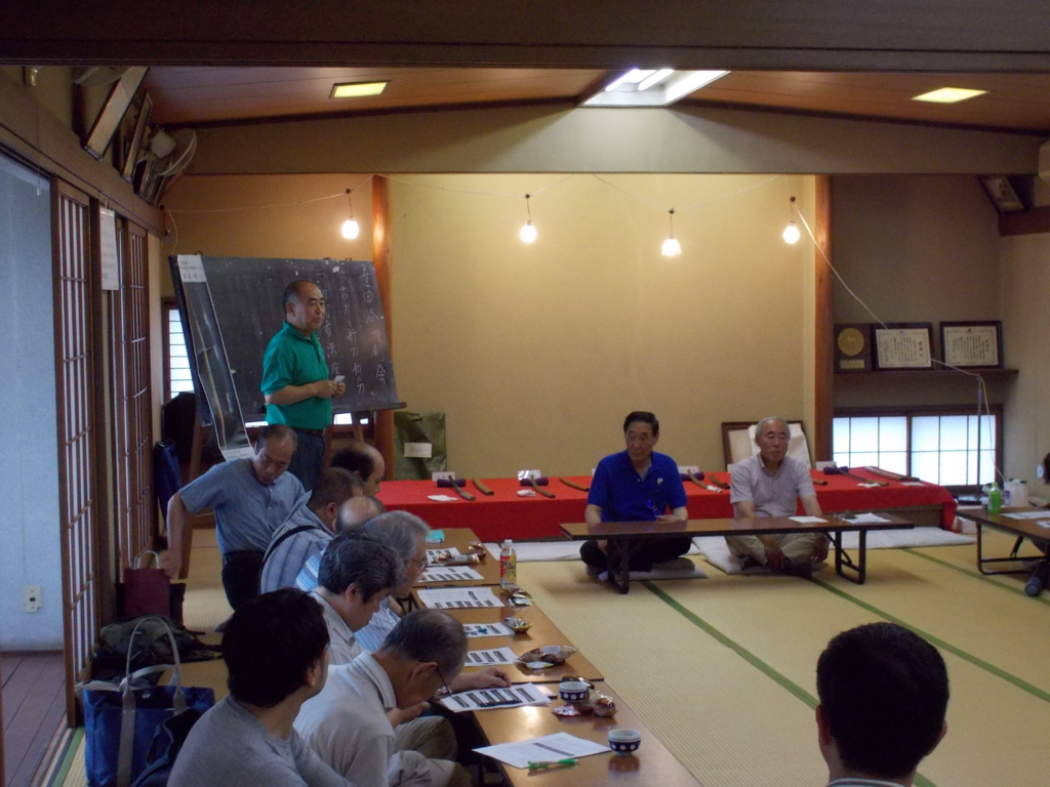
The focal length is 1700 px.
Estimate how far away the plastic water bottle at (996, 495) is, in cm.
914.7
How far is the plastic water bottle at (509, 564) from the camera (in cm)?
699.9
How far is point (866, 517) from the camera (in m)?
9.057
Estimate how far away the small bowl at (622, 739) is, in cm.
441.5
